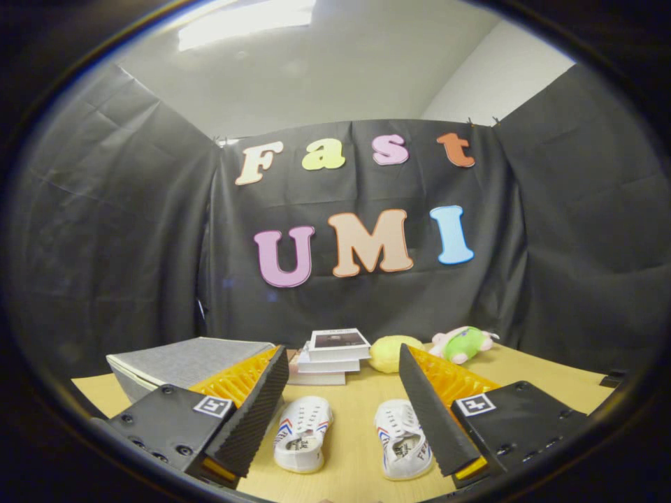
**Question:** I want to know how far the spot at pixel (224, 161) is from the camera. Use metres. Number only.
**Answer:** 1.260

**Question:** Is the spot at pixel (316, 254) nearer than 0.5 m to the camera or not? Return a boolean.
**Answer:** False

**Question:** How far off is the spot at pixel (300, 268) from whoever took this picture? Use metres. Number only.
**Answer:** 1.059

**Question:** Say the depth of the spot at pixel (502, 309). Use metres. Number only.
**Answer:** 0.825

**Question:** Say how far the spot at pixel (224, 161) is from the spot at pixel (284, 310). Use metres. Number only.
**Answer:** 1.125

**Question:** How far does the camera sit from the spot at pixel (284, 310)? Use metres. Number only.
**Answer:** 1.028

